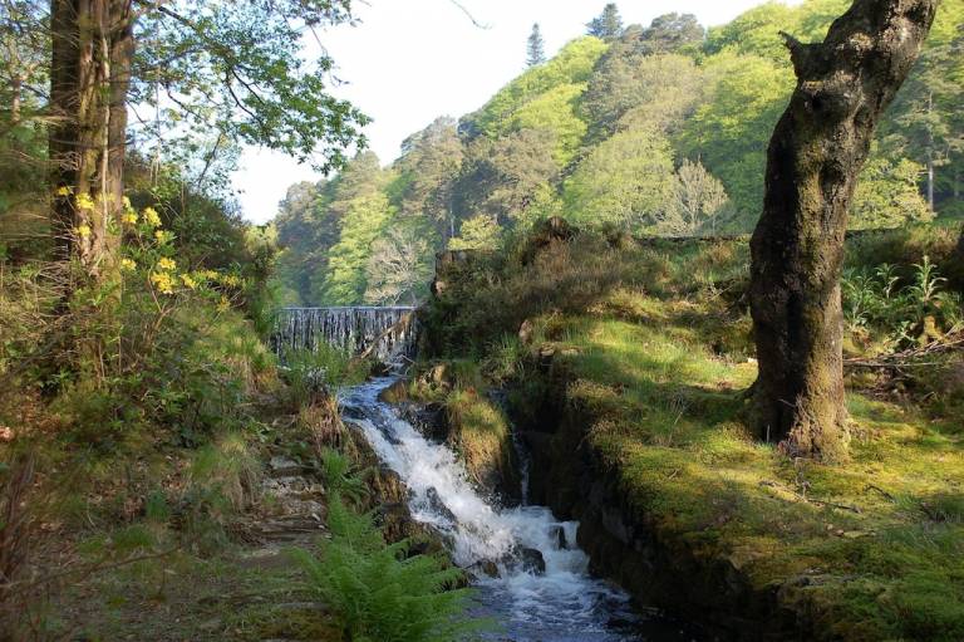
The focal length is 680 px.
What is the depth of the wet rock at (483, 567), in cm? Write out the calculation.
Edge pixels: (466, 567), (500, 570)
Physical size ≈ 32.8 cm
Apparent size = √((500 - 466)² + (570 - 567)²) = 34 px
Depth = focal length × physical size / apparent size = 680 × 32.8 / 34 = 656.0 cm
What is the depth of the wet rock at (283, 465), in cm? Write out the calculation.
Edge pixels: (270, 469), (301, 467)
Physical size ≈ 28.3 cm
Apparent size = √((301 - 270)² + (469 - 467)²) = 31 px
Depth = focal length × physical size / apparent size = 680 × 28.3 / 31 = 620.8 cm
